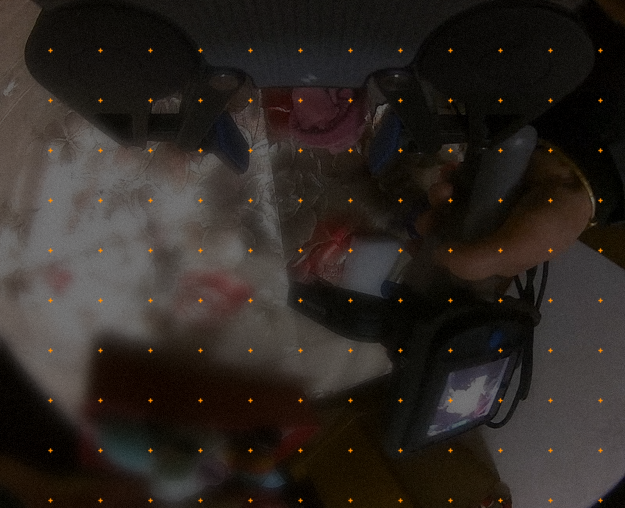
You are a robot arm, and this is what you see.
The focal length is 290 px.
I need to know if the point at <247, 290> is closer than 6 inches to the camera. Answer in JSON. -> {"answer": false}
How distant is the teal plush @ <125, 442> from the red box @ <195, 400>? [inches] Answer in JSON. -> {"answer_in": 3.6}
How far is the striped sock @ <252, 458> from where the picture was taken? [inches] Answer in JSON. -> {"answer_in": 9.5}
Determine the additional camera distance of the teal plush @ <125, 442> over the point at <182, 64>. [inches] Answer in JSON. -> {"answer_in": 4.6}
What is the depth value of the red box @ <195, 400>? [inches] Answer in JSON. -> {"answer_in": 9.7}
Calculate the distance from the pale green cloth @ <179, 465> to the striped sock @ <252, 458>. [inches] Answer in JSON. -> {"answer_in": 3.9}
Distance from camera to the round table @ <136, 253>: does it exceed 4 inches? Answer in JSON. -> {"answer": true}
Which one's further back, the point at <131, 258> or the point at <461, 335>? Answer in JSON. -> {"answer": "point at <131, 258>"}
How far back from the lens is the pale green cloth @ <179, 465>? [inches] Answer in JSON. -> {"answer_in": 6.5}
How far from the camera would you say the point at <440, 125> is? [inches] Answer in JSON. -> {"answer_in": 3.2}
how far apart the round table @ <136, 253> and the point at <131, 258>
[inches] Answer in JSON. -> {"answer_in": 0.3}
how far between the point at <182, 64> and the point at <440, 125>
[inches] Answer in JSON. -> {"answer_in": 2.9}
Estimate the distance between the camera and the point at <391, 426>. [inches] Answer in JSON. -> {"answer_in": 4.9}
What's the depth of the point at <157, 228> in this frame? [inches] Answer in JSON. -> {"answer_in": 8.1}
